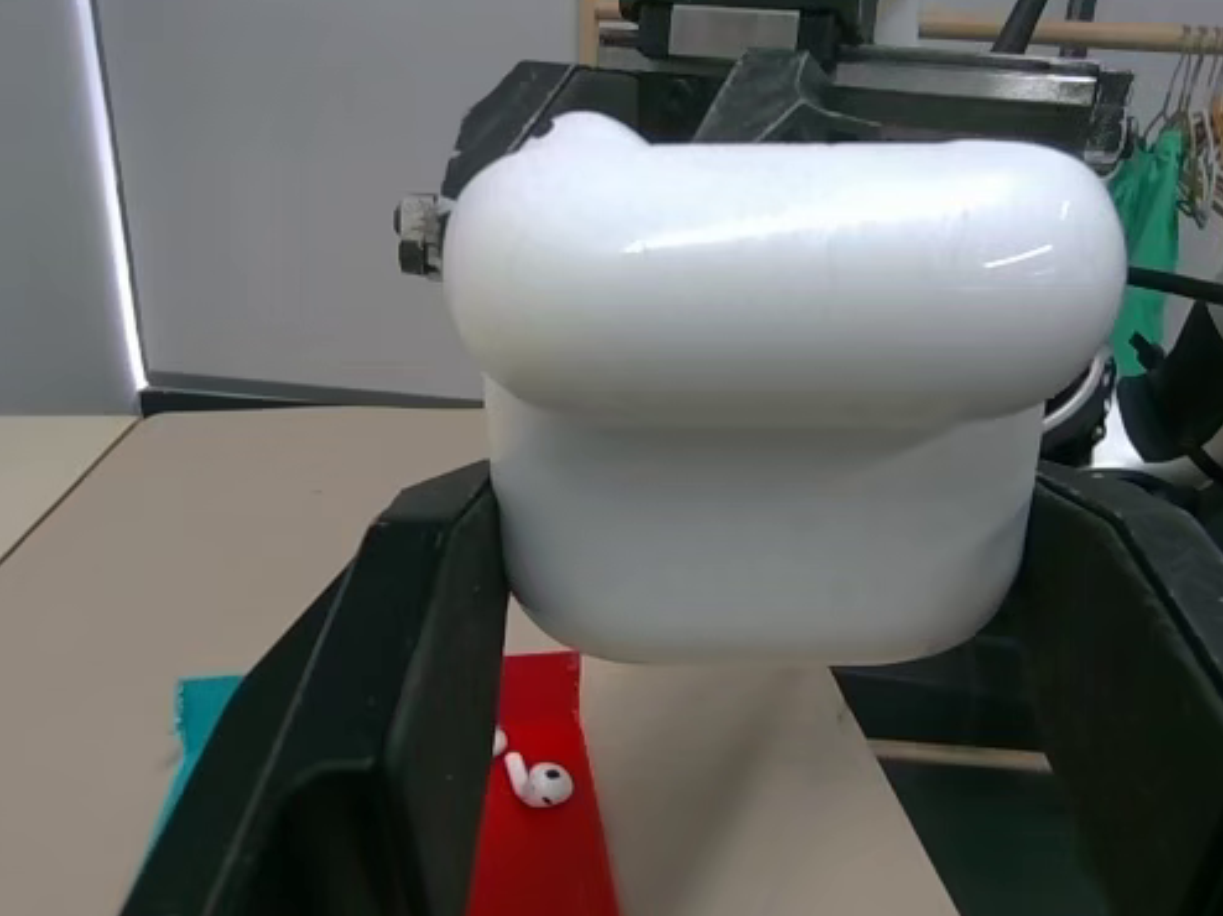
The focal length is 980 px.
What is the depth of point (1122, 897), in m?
0.07
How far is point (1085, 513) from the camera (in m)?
0.08
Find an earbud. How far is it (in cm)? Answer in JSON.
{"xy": [545, 786], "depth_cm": 32.8}
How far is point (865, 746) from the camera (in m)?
0.36
